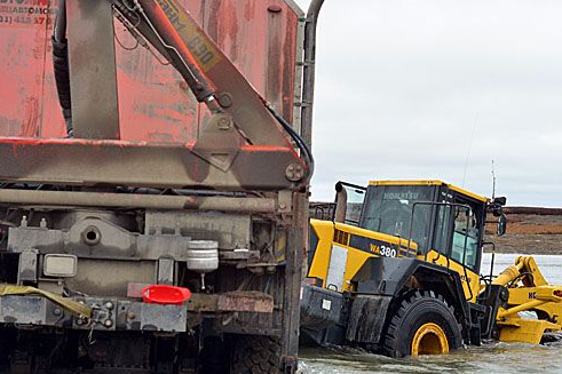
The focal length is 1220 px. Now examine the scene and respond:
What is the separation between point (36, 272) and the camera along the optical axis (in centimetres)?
634

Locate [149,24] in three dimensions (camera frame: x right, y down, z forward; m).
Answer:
(-0.74, -0.92, 6.90)

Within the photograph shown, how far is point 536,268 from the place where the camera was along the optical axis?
19.5 meters

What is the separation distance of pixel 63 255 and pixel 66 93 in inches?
62.9

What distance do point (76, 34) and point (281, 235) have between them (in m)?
1.66

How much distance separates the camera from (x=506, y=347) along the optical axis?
1718cm

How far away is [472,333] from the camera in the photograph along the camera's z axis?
54.0 feet

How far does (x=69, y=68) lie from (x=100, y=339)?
5.17 feet

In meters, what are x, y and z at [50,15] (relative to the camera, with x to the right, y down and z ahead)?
(-1.58, -1.18, 8.42)

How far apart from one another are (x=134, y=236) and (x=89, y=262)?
10.6 inches

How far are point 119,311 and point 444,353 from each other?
952cm

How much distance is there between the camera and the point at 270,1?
848 cm

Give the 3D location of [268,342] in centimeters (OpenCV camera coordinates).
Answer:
(-7, 87, 688)

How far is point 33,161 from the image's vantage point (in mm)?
6393

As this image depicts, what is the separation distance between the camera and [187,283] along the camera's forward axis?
260 inches

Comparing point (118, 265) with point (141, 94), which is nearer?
point (118, 265)

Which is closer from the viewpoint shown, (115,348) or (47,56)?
(115,348)

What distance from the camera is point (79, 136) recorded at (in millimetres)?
6993

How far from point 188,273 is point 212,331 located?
34cm

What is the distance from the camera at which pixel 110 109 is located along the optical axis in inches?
276

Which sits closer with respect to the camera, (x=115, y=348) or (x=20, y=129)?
(x=115, y=348)
